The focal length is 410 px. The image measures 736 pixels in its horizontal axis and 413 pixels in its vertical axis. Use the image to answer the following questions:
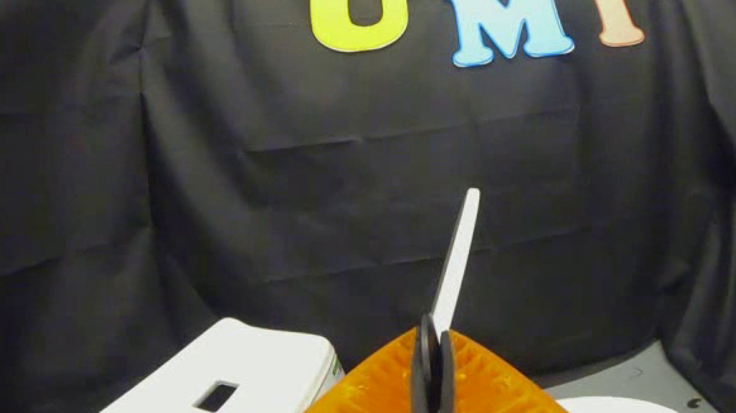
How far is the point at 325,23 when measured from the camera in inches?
39.90

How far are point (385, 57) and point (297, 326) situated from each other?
0.879 meters

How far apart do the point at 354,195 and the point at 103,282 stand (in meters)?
0.701

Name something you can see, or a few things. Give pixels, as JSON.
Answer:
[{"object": "toilet lid", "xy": [459, 258]}]

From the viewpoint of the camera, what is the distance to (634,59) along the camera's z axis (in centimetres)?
97.3

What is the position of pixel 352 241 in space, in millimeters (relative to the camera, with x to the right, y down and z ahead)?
(-44, 107, 1088)

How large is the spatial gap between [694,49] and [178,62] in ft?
5.006

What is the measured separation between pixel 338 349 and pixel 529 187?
75.1 centimetres

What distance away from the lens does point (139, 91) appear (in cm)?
99.0

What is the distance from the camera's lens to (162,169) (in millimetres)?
1030

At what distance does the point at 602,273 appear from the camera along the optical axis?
1.075m

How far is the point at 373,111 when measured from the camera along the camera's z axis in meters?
1.037

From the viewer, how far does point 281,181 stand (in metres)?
1.075

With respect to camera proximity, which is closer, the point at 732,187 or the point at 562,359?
the point at 732,187

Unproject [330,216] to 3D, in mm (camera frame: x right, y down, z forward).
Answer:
(-99, 32, 1082)

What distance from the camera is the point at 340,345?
3.731 ft
